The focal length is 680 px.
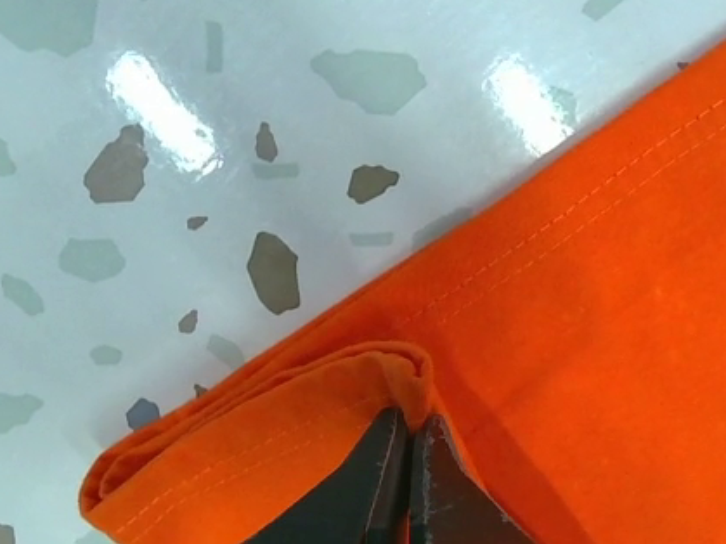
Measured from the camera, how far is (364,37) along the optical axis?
15.3 cm

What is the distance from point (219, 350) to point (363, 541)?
0.108 metres

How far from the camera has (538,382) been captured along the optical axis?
0.178 meters

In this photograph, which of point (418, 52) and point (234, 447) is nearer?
point (418, 52)

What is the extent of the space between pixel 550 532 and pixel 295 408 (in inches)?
3.50

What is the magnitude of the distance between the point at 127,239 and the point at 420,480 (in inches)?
4.07

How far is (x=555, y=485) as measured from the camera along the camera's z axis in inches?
7.44

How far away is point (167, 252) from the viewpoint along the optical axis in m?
0.171

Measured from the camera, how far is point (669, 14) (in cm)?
14.9

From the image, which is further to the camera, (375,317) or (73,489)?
(73,489)

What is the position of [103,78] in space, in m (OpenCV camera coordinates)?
(-0.056, -0.042, 0.159)

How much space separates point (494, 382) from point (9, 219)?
0.125 metres

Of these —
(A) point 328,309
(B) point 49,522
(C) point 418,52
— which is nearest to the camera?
(C) point 418,52

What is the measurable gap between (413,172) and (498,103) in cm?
2.5

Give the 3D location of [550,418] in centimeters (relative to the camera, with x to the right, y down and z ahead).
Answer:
(5.2, 4.1, 18.2)

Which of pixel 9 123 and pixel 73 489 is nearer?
pixel 9 123

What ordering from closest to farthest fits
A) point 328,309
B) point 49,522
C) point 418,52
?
point 418,52 → point 328,309 → point 49,522

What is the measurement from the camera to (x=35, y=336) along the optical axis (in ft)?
0.588

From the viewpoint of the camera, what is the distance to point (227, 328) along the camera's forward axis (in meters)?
0.177

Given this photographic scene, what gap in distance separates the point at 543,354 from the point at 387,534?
10.4 centimetres

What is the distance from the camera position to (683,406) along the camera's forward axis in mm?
179

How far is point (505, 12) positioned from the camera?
15.0 centimetres

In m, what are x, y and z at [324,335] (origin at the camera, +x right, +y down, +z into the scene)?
(-0.009, 0.016, 0.173)
